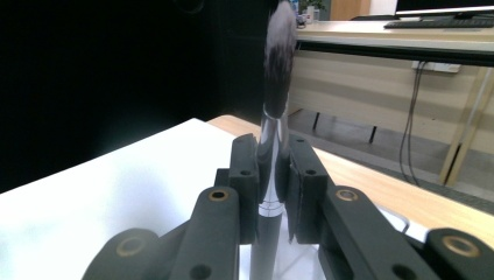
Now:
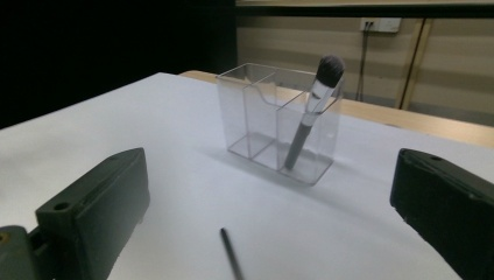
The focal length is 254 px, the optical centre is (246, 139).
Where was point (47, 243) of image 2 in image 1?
on the gripper
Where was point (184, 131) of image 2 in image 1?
hidden
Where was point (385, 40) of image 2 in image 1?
[441, 80]
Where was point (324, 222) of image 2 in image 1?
out of view
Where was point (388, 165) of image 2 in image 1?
out of view
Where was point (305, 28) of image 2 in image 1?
[350, 61]
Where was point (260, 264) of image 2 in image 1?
out of view
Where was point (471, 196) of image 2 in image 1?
on the gripper
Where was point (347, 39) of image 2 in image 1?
[397, 75]
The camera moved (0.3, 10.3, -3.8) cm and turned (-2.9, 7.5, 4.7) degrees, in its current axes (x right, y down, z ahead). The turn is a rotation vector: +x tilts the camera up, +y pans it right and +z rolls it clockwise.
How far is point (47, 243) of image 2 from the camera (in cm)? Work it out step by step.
In image 1: it moves with the camera, so can't triangulate
Depth ≈ 5.5 cm
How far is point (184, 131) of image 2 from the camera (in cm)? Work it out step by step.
In image 1: hidden, so can't triangulate
Depth ≈ 38.8 cm
